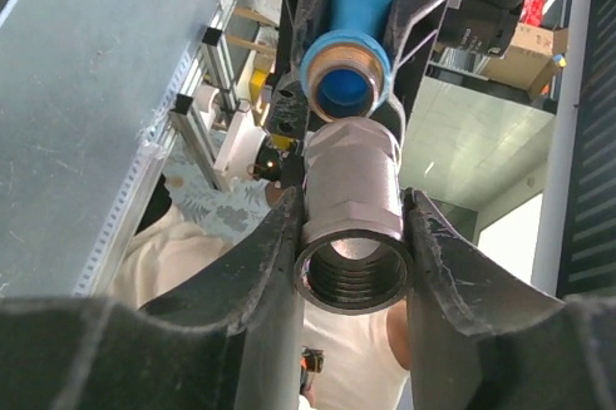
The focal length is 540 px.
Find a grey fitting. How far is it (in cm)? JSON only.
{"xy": [354, 260], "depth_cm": 12.2}
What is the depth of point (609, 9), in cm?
452.8
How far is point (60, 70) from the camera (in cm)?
48.3
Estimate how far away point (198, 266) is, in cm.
104.3
